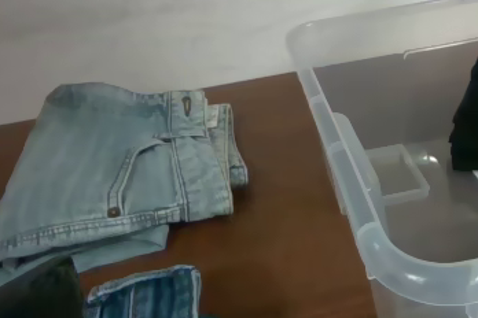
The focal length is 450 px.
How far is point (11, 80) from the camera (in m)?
0.597
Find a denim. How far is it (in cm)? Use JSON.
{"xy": [129, 166], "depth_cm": 39.4}
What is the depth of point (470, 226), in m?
0.333
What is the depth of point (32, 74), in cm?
59.8
